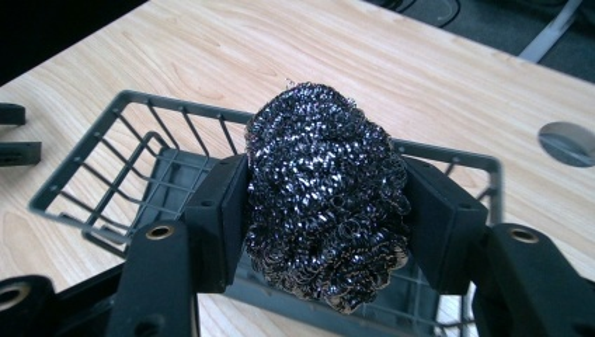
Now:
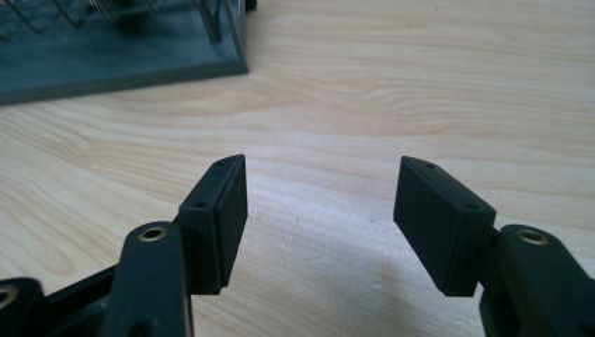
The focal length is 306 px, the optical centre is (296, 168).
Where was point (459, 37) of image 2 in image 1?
out of view
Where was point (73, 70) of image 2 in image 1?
[241, 283]
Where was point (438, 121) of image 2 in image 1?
out of view
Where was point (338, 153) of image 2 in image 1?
out of view
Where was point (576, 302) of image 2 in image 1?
on the gripper
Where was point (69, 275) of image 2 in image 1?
out of view
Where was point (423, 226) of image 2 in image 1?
on the gripper
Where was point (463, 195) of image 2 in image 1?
on the gripper
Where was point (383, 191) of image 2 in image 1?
out of view
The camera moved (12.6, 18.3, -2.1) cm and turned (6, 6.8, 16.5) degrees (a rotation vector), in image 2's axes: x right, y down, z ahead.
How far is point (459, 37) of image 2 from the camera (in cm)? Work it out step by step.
In image 1: out of view, so can't triangulate
Depth by eye ≈ 19.9 cm
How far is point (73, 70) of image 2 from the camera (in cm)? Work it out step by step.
In image 1: (241, 283)
Lens distortion: small
Corrected for the turn = (241, 283) rotated by (-6, -6.8, -16.5) degrees = (242, 341)
Disparity in y = 341 - 70 = 271 px
Pixels from centre = 341 - 168 = 173 px
Depth = (focal length · move down - pixels from centre · move ahead) / disparity = (306 · 18.3 - 173 · (-2.1)) / 271 = (5599.8 - (-363.3)) / 271 = 5963.1 / 271 = 22.0 cm
